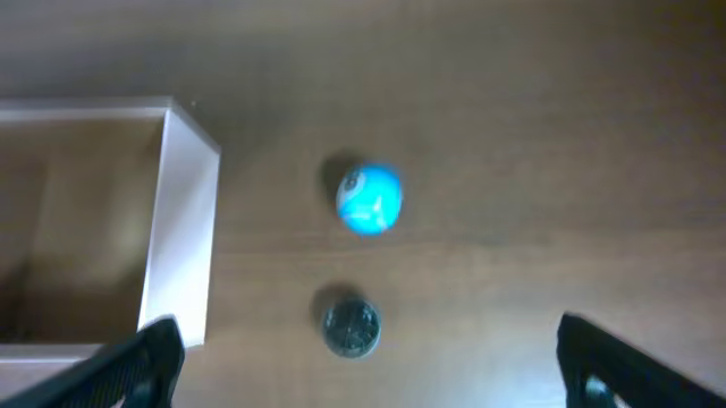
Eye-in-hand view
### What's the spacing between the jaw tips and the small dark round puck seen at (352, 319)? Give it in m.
Approximately 0.235 meters.

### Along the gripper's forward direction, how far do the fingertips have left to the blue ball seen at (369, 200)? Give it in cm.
Approximately 21.3 centimeters.

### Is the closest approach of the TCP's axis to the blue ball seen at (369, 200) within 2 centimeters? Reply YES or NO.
NO.

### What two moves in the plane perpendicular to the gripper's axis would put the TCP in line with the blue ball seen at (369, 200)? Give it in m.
Right by 0.007 meters, down by 0.056 meters.

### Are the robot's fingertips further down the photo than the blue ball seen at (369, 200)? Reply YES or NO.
YES.

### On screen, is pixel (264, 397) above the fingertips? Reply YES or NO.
NO.

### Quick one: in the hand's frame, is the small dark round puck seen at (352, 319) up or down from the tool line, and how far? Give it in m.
Down by 0.154 meters.

